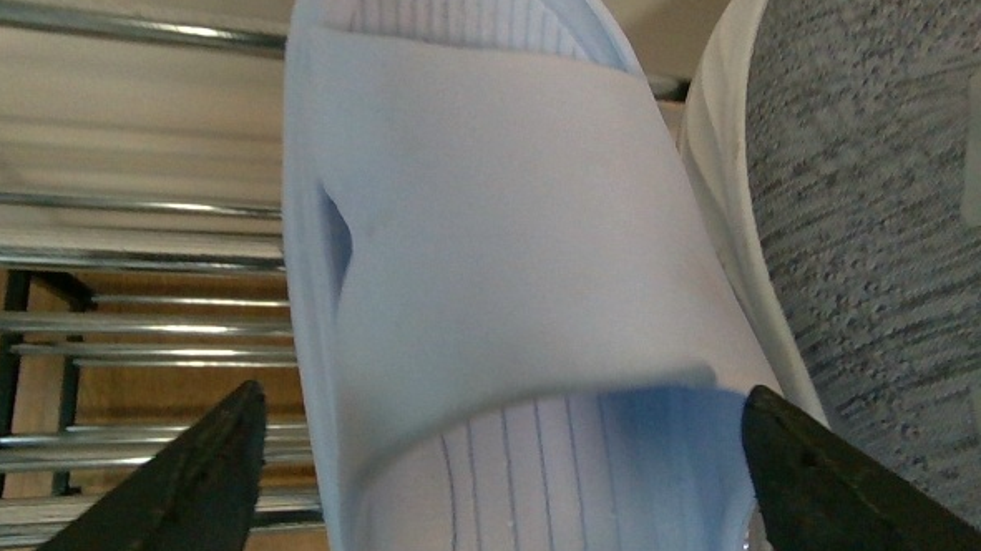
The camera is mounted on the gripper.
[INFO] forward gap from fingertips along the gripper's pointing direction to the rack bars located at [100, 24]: 9 centimetres
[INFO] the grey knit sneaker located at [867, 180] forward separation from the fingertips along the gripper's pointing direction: 7 centimetres
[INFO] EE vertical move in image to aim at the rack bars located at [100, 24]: Up
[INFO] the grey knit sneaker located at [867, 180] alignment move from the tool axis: 9 centimetres right / 1 centimetre up
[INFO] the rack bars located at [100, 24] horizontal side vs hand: Left
